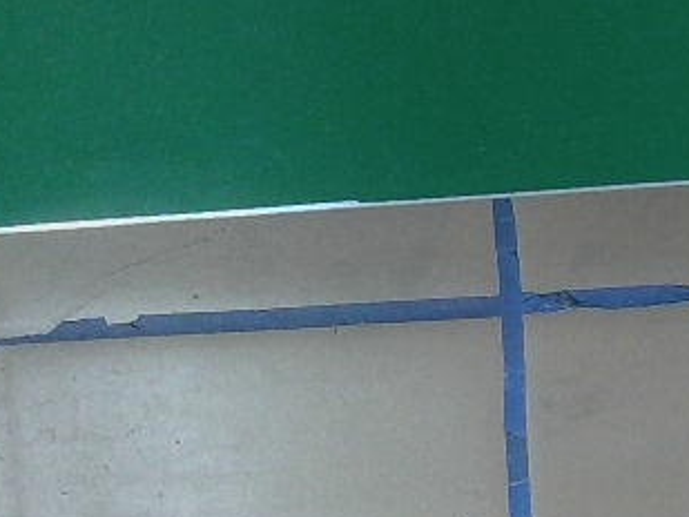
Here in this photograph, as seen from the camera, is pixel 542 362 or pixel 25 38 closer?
pixel 25 38

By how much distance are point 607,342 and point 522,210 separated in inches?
2.87

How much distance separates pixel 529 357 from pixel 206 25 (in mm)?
201

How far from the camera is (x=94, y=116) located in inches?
16.85

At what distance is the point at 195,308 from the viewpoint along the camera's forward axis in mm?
500

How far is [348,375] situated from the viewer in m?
0.491

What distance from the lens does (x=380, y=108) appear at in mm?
410

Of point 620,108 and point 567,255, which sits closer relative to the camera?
point 620,108

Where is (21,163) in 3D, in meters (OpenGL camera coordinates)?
(-0.126, 0.036, -0.433)

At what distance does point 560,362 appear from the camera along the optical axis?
476 mm

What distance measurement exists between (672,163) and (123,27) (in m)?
0.218

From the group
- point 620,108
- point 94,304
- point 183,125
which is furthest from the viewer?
point 94,304

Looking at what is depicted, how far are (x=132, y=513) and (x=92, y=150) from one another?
0.183m

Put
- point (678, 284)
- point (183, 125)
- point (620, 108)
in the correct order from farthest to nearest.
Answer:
point (678, 284) → point (183, 125) → point (620, 108)

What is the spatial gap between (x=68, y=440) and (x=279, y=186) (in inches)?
7.23

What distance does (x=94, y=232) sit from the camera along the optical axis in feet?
1.658

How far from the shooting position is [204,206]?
1.383 feet

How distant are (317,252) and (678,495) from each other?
206 mm

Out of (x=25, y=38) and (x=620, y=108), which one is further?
(x=25, y=38)

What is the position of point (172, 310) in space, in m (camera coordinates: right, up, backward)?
(-0.080, -0.025, -0.502)

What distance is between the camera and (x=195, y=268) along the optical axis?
50.0 centimetres

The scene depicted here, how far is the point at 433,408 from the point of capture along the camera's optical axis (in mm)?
485

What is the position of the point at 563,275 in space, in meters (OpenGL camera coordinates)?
(0.101, -0.007, -0.475)
